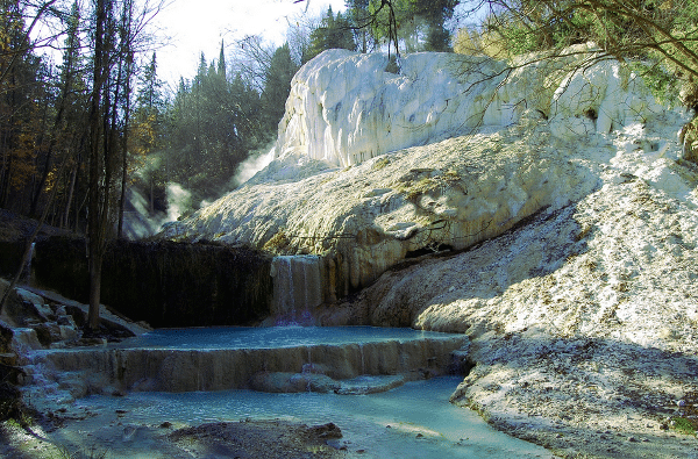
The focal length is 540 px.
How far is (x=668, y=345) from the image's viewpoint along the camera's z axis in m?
6.78

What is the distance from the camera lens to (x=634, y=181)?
11477 millimetres

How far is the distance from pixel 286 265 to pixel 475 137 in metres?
6.35

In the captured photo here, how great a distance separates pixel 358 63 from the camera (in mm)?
19703

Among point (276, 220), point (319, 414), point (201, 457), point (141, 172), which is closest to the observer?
point (201, 457)

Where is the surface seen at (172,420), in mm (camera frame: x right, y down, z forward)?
(-1822, 1973, 5605)

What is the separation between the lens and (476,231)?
489 inches

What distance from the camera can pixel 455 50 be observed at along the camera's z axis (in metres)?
21.9

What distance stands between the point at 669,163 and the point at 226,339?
383 inches

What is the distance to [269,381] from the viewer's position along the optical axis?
283 inches

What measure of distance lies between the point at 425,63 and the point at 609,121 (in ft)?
22.4

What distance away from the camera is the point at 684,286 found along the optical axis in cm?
804

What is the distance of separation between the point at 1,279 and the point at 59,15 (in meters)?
5.99

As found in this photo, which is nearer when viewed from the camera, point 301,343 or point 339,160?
point 301,343

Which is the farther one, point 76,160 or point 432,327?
point 76,160

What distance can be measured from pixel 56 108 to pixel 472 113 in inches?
532

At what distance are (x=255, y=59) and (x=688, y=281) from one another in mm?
31691

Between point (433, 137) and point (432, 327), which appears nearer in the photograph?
point (432, 327)

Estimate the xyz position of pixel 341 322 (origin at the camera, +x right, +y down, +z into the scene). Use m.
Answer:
(-0.17, 2.08, 12.12)

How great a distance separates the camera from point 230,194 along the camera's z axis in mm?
20016

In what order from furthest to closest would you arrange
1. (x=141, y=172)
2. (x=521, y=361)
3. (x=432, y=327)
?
1. (x=141, y=172)
2. (x=432, y=327)
3. (x=521, y=361)

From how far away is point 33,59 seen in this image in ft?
62.9

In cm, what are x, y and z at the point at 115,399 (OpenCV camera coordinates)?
(-282, 205, 655)
